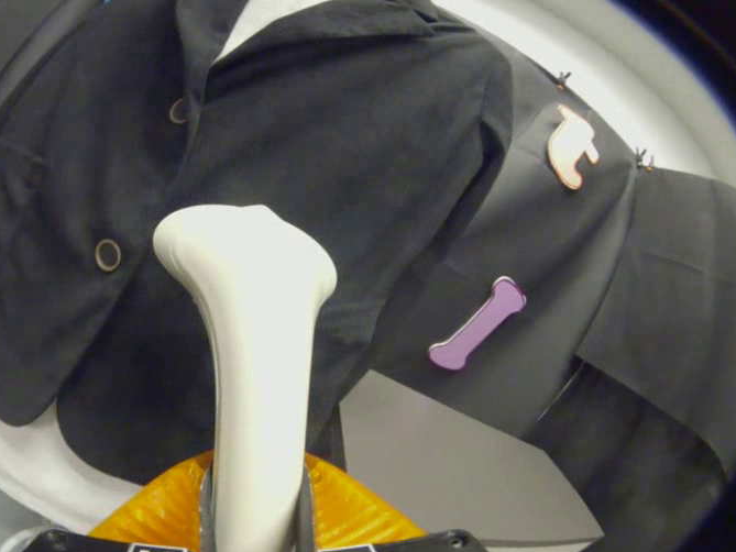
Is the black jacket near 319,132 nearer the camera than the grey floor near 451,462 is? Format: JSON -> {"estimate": true}
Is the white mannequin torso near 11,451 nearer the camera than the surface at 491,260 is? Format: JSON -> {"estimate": true}
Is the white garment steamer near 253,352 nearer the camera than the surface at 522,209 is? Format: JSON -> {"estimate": true}
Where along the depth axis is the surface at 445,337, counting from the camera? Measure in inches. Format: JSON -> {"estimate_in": 33.0}
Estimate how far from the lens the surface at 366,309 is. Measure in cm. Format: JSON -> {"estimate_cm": 22.8}
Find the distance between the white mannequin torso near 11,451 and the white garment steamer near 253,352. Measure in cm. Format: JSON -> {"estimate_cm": 29.3}
